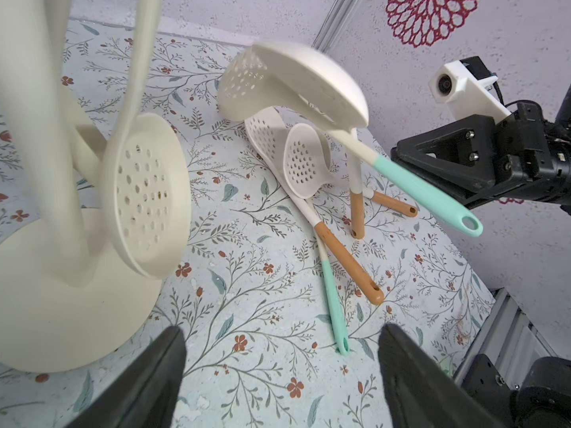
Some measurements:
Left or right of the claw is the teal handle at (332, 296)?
Relative to the gripper, the teal handle at (332, 296) is on the right.
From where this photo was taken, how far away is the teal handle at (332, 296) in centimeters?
The camera sees the teal handle at (332, 296) at a depth of 36 cm.
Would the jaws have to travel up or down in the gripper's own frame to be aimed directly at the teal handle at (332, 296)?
For pointing at the teal handle at (332, 296), the required vertical shift in gripper coordinates is down.
